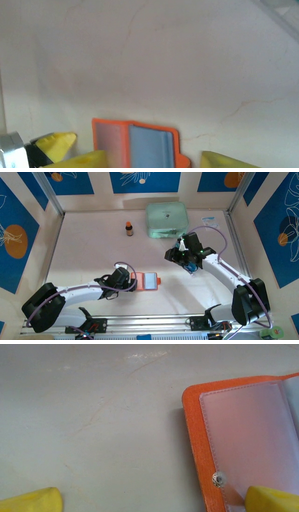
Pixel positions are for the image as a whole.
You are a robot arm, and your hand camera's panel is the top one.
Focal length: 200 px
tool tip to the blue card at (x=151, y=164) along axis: 0.110 m
